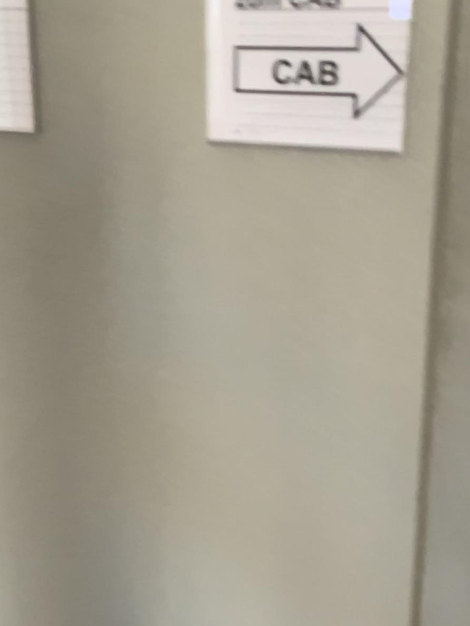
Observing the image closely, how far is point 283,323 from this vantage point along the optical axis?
94 centimetres

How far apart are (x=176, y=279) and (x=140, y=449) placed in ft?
0.77

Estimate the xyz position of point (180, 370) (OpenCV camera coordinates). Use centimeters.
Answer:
(-7, 7, 101)

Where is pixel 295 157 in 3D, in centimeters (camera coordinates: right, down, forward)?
(6, -17, 88)

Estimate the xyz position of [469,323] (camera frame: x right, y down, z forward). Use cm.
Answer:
(23, 1, 83)

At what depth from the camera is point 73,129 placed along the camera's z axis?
0.96 m

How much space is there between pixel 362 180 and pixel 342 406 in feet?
0.84

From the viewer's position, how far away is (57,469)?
1129 mm

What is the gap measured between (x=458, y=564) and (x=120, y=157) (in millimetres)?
579

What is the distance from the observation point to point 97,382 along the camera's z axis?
106cm

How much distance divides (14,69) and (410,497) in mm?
667

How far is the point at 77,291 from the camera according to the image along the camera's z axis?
3.37 ft

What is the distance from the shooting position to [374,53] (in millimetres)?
811

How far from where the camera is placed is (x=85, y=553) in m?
1.16

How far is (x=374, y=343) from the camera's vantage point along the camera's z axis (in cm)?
91

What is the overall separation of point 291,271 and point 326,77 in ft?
0.70

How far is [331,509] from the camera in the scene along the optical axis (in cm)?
100
